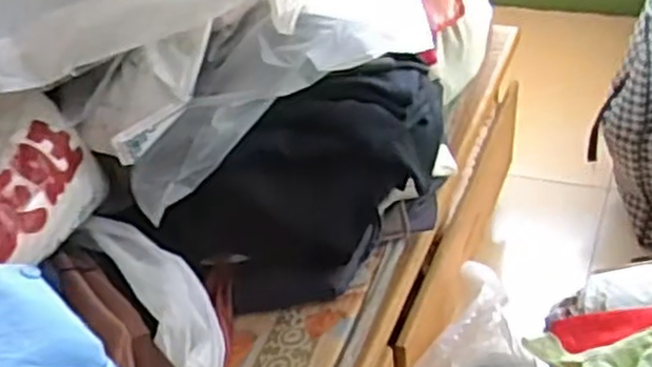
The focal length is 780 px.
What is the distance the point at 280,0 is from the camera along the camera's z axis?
77.6 cm

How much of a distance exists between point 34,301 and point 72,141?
340 millimetres

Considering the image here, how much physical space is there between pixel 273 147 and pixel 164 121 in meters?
0.160

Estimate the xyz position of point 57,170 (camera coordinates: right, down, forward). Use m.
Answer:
(-0.262, -0.010, 0.777)

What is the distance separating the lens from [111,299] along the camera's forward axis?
0.779 metres

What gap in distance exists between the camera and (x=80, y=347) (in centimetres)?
49.0

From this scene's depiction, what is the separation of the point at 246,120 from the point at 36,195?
0.788 ft

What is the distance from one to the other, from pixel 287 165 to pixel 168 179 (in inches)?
5.78

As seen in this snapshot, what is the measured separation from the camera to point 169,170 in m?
0.859

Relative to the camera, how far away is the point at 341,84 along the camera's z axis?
0.903 metres

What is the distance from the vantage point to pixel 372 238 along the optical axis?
3.233ft

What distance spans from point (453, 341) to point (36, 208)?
0.612 m

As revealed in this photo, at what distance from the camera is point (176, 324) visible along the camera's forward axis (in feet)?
2.542

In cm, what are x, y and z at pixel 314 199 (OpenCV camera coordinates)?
(-1.3, 2.1, 93.2)

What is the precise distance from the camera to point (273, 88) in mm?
855

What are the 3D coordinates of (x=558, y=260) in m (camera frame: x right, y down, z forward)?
(0.543, 0.180, 1.782)

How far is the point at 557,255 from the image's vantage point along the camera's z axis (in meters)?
1.787

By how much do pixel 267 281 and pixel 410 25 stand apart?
36.0cm
